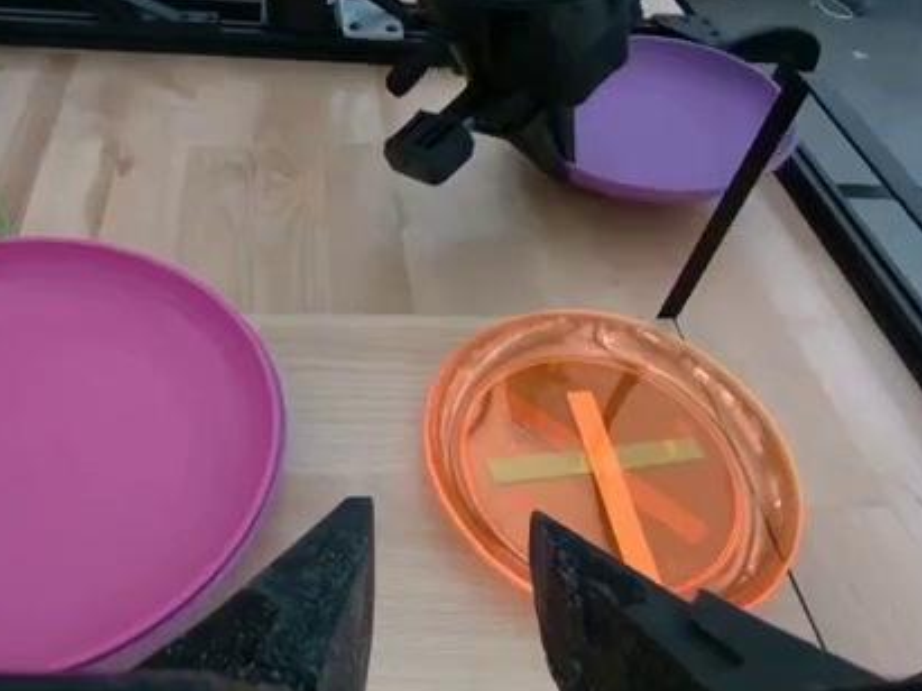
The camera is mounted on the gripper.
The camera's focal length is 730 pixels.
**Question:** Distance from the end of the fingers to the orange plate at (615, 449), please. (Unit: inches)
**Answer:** 8.8

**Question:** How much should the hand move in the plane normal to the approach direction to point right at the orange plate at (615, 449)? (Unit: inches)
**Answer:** 3.6 right, then 3.0 down

